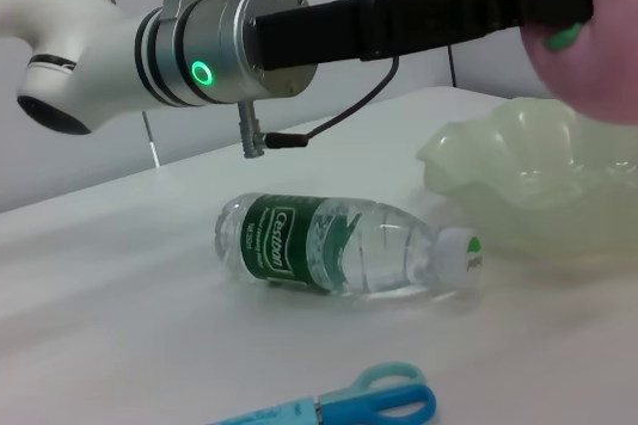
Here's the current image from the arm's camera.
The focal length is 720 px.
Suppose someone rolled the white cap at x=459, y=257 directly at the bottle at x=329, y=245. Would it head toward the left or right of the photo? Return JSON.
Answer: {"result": "left"}
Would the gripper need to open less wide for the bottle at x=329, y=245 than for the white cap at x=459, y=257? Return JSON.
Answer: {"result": "no"}
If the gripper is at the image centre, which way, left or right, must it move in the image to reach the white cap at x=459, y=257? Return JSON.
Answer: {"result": "right"}
